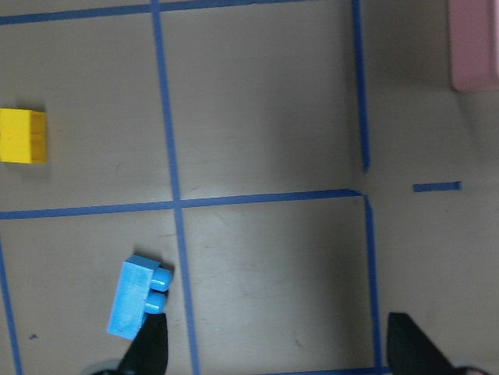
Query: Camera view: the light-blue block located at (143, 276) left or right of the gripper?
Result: It's left for the light-blue block located at (143, 276).
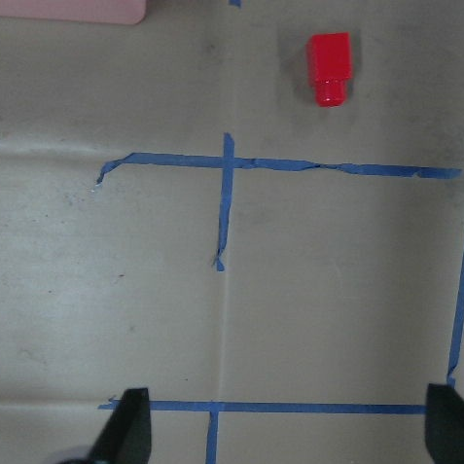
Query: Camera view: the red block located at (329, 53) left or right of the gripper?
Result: It's right for the red block located at (329, 53).
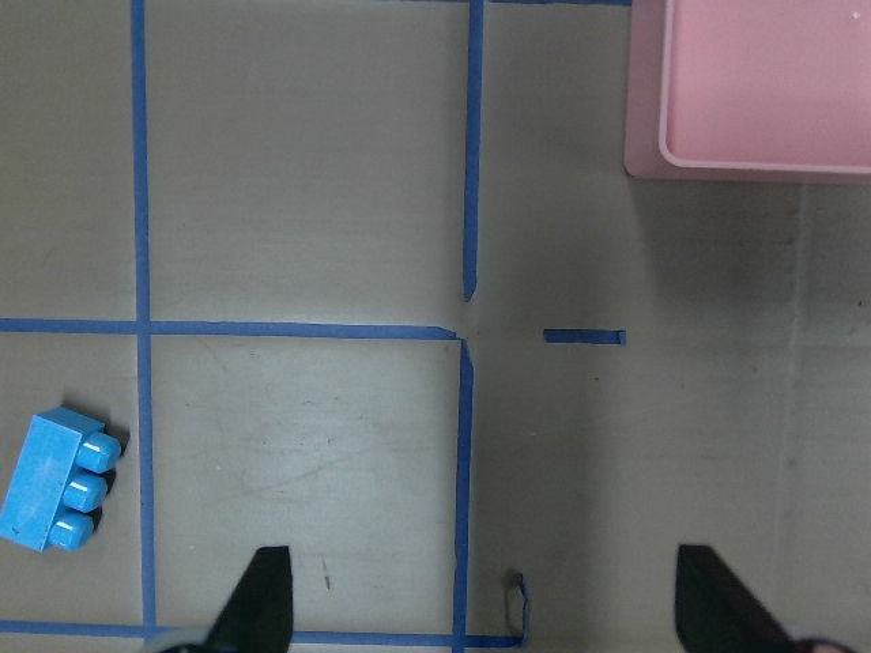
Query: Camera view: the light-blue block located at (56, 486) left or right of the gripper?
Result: It's left for the light-blue block located at (56, 486).
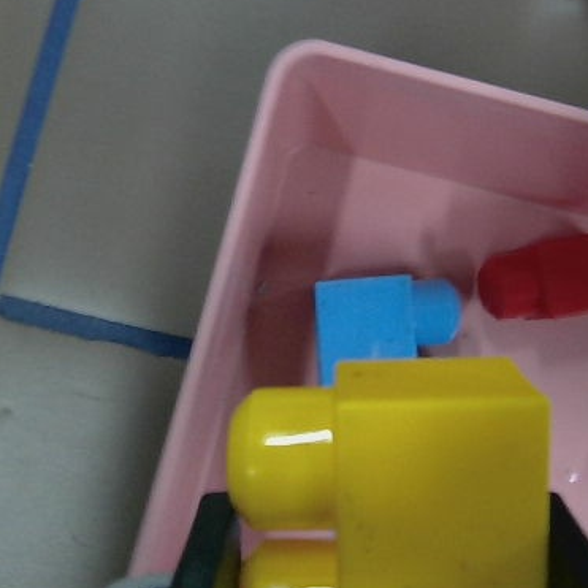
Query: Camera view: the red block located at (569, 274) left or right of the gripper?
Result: It's right for the red block located at (569, 274).
